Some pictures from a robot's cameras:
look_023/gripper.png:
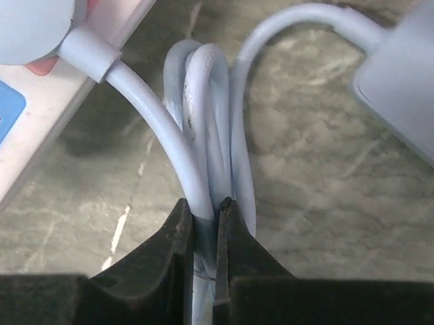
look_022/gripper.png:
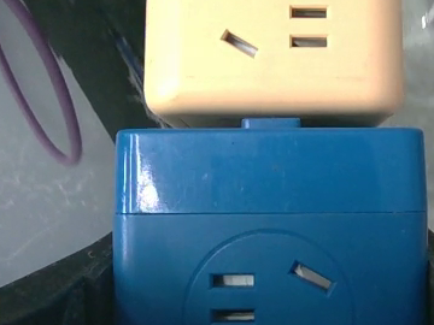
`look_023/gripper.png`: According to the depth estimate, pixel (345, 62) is 16.3 centimeters from the camera.
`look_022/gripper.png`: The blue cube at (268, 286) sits 9.3 centimeters from the camera.
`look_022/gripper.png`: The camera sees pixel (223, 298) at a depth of 9.4 centimeters.
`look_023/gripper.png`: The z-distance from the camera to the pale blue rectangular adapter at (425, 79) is 14.5 centimeters.
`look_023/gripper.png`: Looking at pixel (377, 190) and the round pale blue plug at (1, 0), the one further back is pixel (377, 190).
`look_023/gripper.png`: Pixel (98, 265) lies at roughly 19.4 centimeters from the camera.
